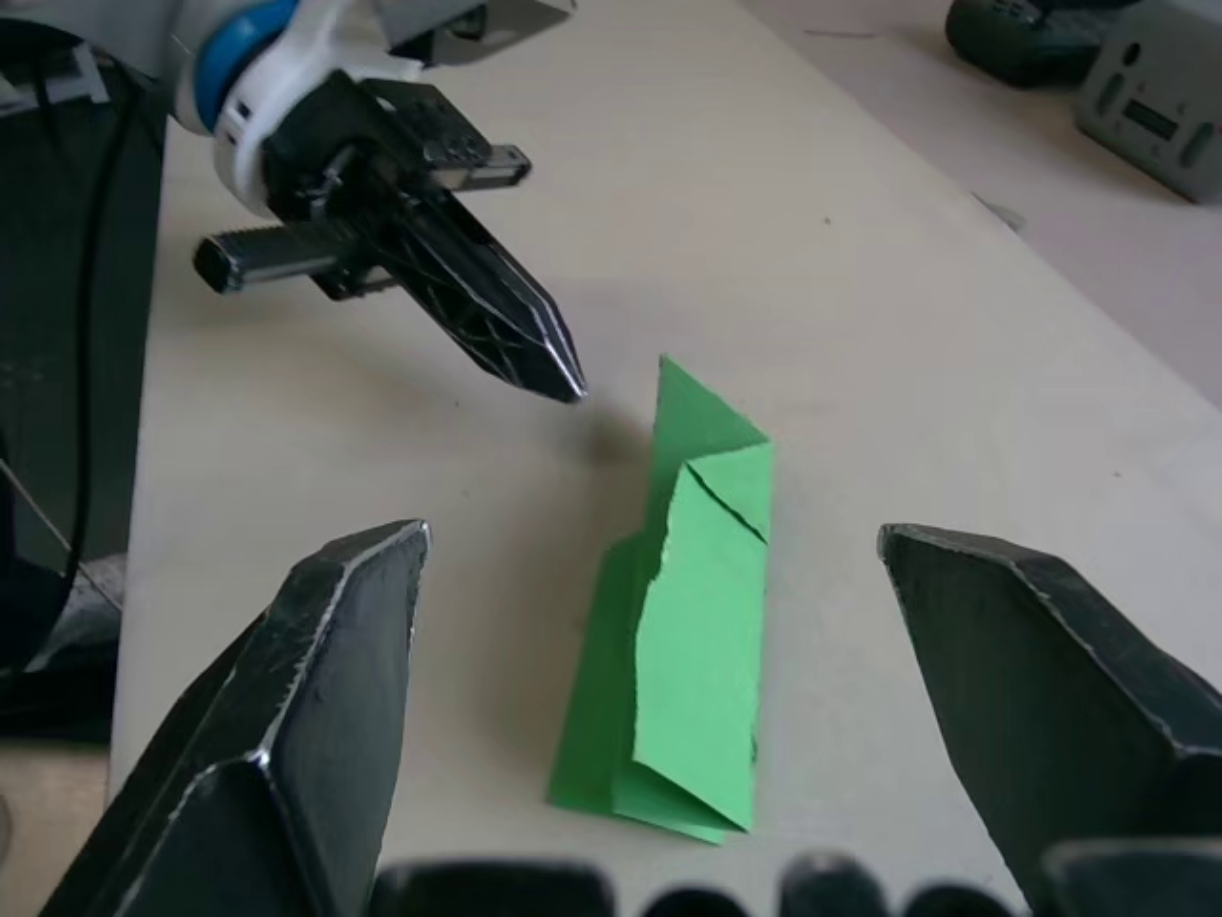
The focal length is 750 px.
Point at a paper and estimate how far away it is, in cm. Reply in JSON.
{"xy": [659, 726], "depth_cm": 15.6}
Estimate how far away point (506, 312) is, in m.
0.211
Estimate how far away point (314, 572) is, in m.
0.076
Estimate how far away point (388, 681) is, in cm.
8.3
